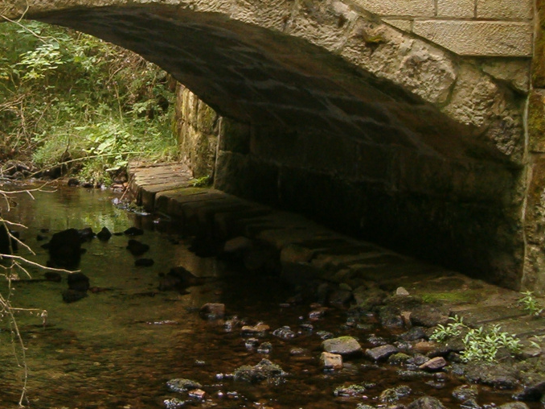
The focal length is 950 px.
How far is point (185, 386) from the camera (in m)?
4.44
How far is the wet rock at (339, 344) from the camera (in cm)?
489.5
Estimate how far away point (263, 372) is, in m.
4.58
